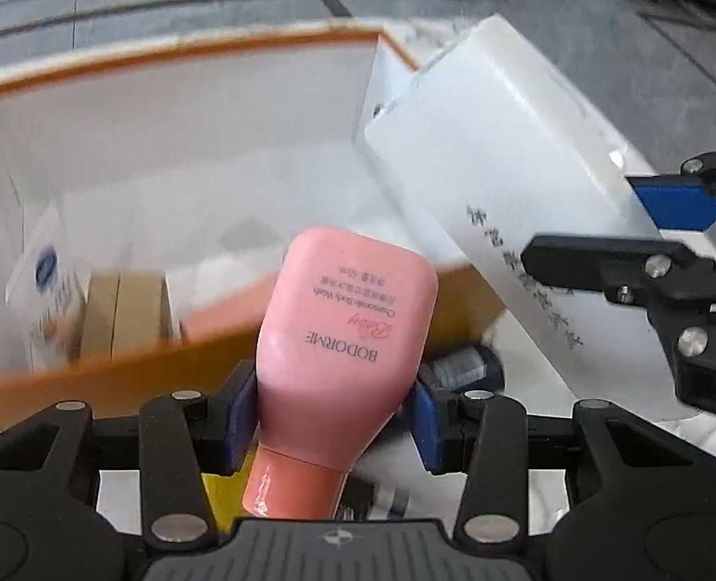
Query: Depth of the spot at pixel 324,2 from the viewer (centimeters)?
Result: about 141.4 centimeters
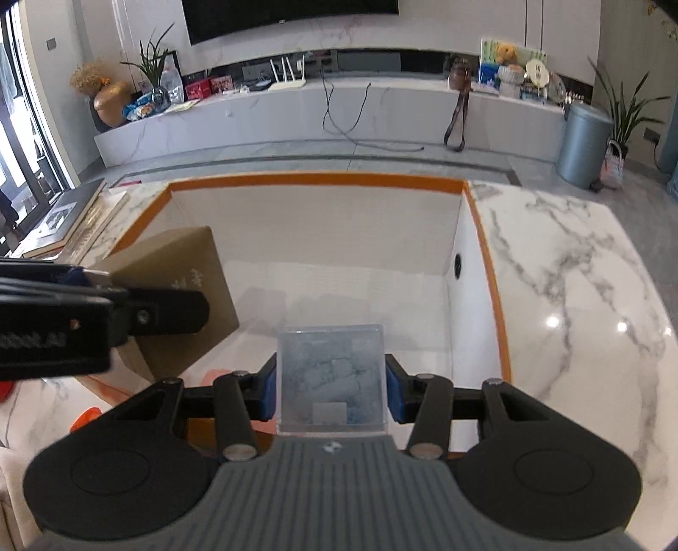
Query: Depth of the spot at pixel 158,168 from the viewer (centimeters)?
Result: about 165.5 centimeters
